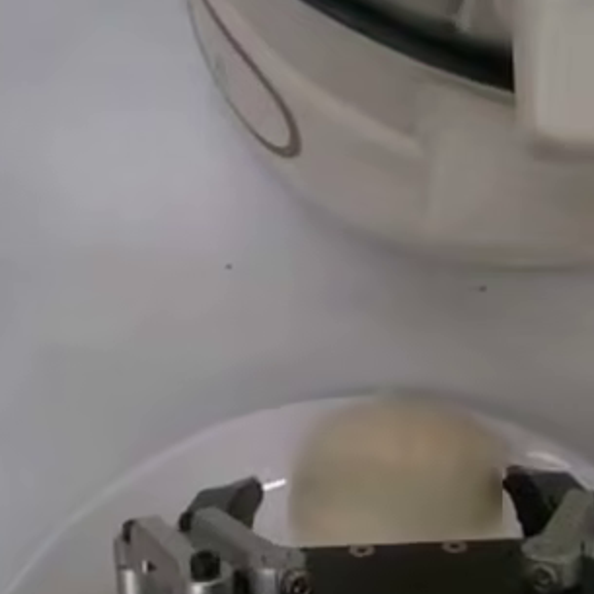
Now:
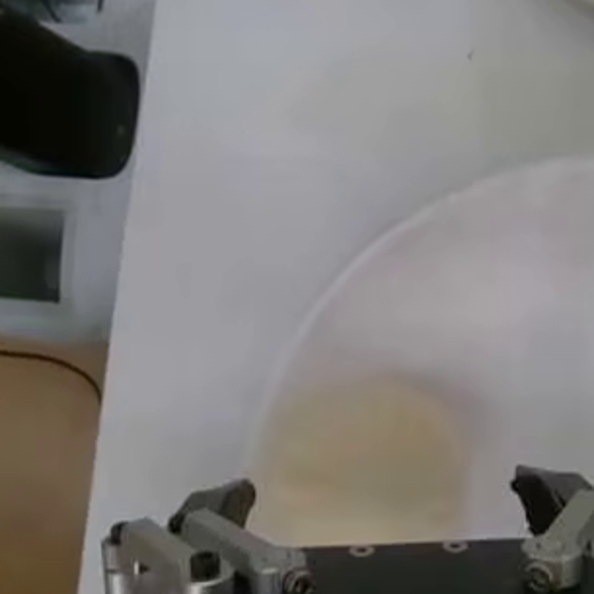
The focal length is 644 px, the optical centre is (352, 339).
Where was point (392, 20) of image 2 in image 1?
[150, 229]
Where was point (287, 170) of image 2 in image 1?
[22, 395]
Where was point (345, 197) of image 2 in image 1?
[87, 426]
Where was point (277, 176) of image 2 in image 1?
[10, 401]
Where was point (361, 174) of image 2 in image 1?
[106, 399]
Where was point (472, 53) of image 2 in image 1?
[234, 266]
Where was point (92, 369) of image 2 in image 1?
out of view
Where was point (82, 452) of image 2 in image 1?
out of view
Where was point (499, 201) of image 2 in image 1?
[241, 445]
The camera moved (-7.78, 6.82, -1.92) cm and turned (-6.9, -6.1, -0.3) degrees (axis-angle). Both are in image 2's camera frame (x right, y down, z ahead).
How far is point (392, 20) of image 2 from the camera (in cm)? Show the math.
Same point in image 1: (150, 229)
Lens distortion: small
Without the rotation = (150, 229) rotated by (6.9, 6.1, 0.3) degrees = (219, 150)
Disparity in x = 219 - 392 = -173 px
Pixels from centre = 219 - 352 = -133 px
Depth = (focal length * move right - pixels from centre * move ahead) / disparity = (644 * (-7.78) - (-133) * (-1.92)) / (-173) = (-5010.32 - 255.36) / (-173) = -5265.68 / (-173) = 30.4 cm
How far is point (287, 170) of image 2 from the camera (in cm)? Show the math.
Same point in image 1: (22, 395)
Lens distortion: small
Without the rotation = (22, 395) rotated by (6.9, 6.1, 0.3) degrees = (105, 315)
Disparity in x = 105 - 287 = -182 px
Pixels from centre = 105 - 352 = -247 px
Depth = (focal length * move right - pixels from centre * move ahead) / disparity = (644 * (-7.78) - (-247) * (-1.92)) / (-182) = (-5010.32 - 474.24) / (-182) = -5484.56 / (-182) = 30.1 cm
